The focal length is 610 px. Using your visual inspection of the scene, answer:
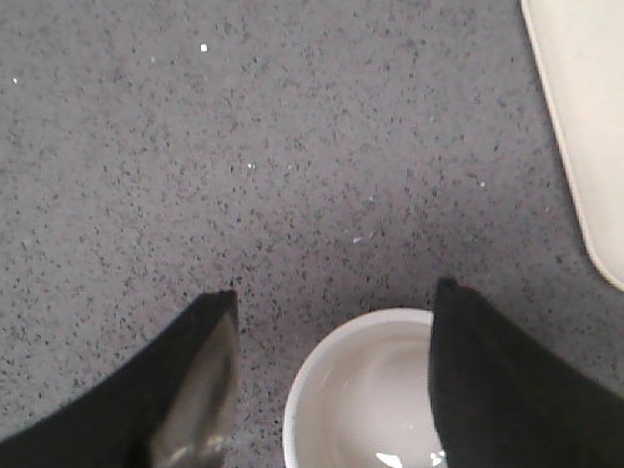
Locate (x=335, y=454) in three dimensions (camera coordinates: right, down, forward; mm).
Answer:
(11, 107, 308)

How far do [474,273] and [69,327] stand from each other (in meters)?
0.23

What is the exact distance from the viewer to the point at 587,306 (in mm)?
323

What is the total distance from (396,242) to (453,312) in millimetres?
239

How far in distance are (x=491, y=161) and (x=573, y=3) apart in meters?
0.12

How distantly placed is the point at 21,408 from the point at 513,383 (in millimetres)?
335

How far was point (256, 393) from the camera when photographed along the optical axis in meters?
0.34

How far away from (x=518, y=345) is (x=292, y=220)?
0.889 feet

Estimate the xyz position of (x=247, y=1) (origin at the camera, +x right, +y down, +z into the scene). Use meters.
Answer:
(-0.044, -0.157, 0.406)

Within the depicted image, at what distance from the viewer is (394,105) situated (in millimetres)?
369

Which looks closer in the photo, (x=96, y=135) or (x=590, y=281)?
(x=590, y=281)

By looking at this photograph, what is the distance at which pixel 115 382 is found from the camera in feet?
0.28

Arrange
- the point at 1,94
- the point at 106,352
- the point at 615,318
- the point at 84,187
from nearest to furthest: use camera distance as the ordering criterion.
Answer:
the point at 615,318 → the point at 106,352 → the point at 84,187 → the point at 1,94

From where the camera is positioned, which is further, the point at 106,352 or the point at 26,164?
the point at 26,164

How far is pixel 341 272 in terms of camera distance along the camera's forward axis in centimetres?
34.7

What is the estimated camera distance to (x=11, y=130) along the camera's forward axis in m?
0.41

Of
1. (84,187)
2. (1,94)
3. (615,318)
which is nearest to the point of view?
(615,318)

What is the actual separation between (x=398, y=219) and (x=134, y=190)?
16.4 centimetres

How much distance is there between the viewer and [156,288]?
362 mm

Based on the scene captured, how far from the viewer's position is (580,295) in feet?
1.06

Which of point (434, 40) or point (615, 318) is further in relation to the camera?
point (434, 40)

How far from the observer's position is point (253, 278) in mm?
354

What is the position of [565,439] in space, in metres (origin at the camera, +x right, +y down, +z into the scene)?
(0.029, 0.023, 0.071)
